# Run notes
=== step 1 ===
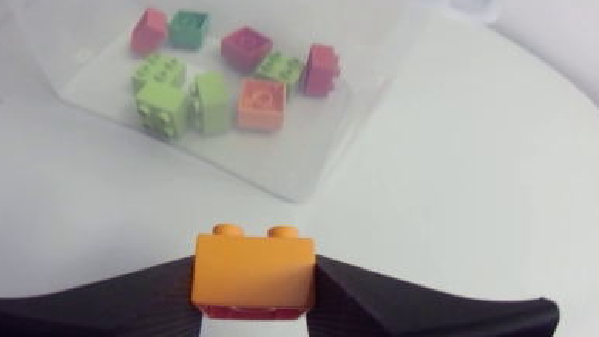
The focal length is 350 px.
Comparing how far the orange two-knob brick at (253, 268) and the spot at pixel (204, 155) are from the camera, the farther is the spot at pixel (204, 155).
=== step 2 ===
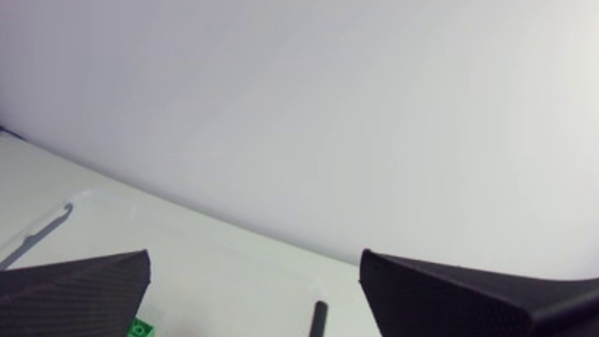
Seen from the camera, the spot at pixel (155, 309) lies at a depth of 370 mm.
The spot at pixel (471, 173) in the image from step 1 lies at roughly 280 mm from the camera.
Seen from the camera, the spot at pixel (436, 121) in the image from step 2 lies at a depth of 540 mm.
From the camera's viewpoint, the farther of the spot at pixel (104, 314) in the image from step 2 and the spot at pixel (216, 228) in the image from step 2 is the spot at pixel (216, 228) in the image from step 2.
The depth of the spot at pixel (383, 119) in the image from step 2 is 553 mm.
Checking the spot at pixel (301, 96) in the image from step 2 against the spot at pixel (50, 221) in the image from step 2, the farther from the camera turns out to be the spot at pixel (301, 96) in the image from step 2.
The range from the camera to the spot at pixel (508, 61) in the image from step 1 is 426 mm.
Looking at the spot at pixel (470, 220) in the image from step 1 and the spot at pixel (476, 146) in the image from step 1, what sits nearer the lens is the spot at pixel (470, 220) in the image from step 1.
